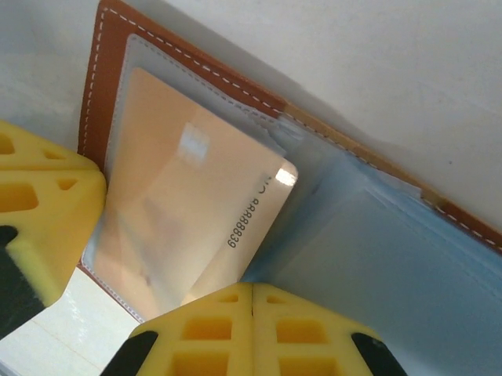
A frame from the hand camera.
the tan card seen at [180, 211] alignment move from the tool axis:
22 mm to the left and 25 mm up
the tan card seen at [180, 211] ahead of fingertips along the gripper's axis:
9 mm
